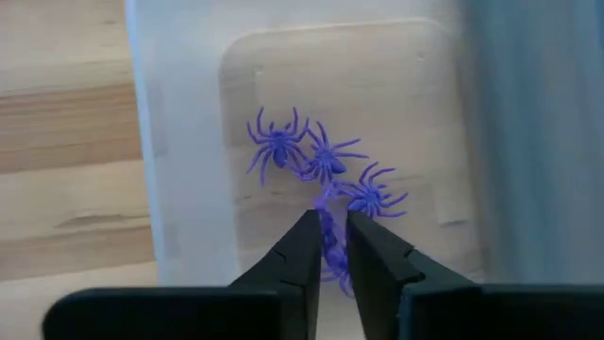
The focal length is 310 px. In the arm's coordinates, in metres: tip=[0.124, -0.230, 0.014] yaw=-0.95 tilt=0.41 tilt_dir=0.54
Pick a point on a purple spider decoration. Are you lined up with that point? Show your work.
Purple spider decoration: pixel (324, 165)
Where the gripper would land: (330, 215)
Offset right in the image ≈ -0.003 m
Offset up in the image ≈ 0.022 m
Image right, in the arm's axes = (cos(yaw), sin(yaw)) = (cos(-0.95), sin(-0.95)) = (0.582, -0.813)
Image up, in the arm's axes = (-sin(yaw), cos(yaw)) = (0.813, 0.582)
Move = offset right × image right + offset up × image up = -0.003 × (0.582, -0.813) + 0.022 × (0.813, 0.582) = (0.016, 0.015) m
Target = tip + move = (0.124, -0.230) + (0.016, 0.015) = (0.140, -0.215) m
Distance to move = √(0.016² + 0.015²) = 0.022 m
Lined up (within 0.02 m)? 0.022 ≥ 0.02, so no
